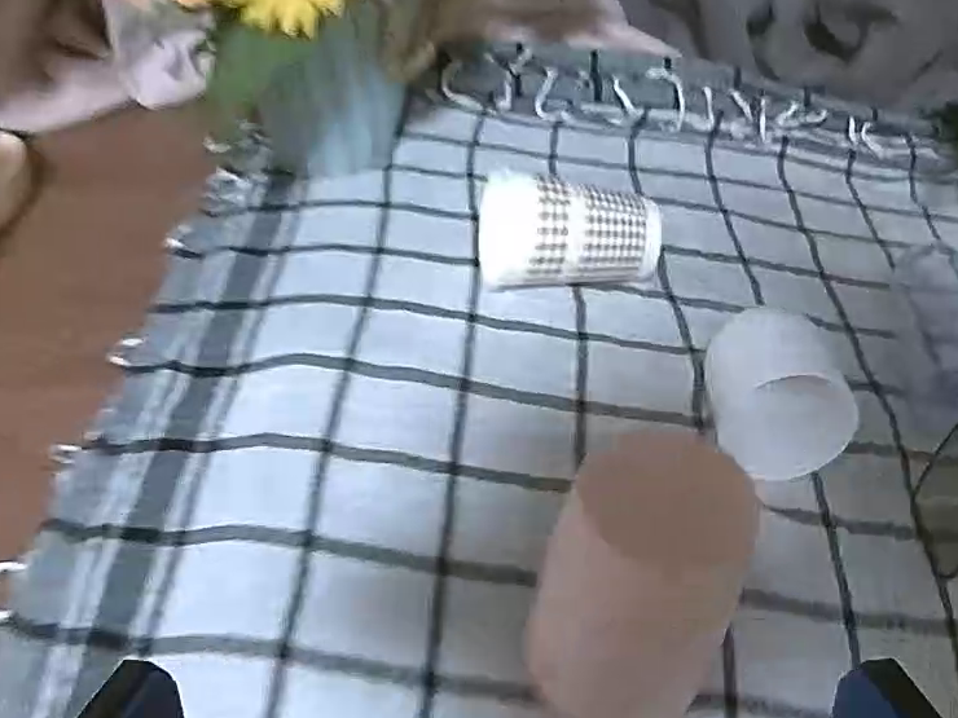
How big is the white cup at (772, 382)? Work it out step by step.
Real size ≈ 8.4 cm
Edge pixels: (746, 311), (807, 475)
Apparent size = √((807 - 746)² + (475 - 311)²) = 175 px
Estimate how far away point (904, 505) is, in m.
0.367
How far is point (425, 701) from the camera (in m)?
0.291
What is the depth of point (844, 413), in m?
0.343
